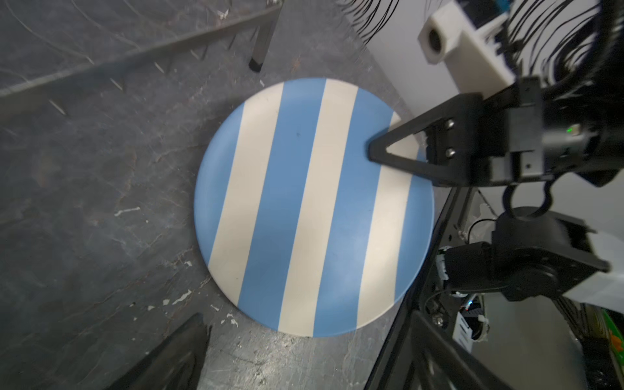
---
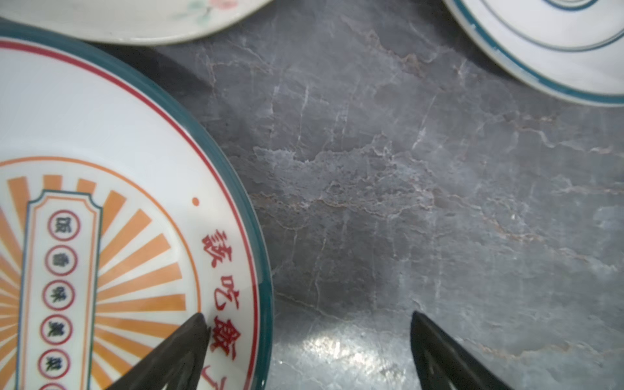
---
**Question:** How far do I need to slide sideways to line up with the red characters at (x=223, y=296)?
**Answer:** 3.8 cm to the left.

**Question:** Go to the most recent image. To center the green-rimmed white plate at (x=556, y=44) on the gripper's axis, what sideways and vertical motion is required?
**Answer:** Move the gripper 13.1 cm to the right and 10.4 cm up.

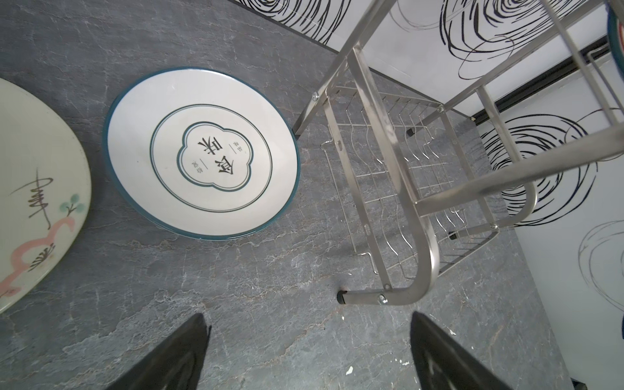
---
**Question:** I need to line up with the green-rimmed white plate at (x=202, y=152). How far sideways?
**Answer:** Close to 12.2 cm to the left.

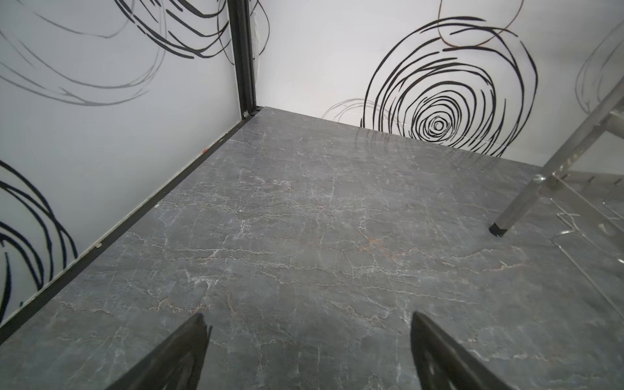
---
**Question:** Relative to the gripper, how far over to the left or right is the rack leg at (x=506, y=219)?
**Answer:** Maybe 24.2 cm to the right.

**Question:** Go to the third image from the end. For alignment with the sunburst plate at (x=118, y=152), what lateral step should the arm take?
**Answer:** Around 8.0 cm to the left.

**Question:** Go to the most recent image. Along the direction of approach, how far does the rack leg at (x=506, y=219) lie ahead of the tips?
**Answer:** The rack leg at (x=506, y=219) is 16.2 cm ahead.

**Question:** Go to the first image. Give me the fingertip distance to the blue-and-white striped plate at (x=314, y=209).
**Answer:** I estimate 10.2 cm.

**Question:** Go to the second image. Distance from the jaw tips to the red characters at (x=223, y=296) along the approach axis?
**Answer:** That'd be 0.7 cm.

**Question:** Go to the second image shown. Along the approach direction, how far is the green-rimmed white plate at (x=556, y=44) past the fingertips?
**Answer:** Something like 7.3 cm.

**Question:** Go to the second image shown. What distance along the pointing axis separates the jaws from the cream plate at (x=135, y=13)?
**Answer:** 4.7 cm or so.

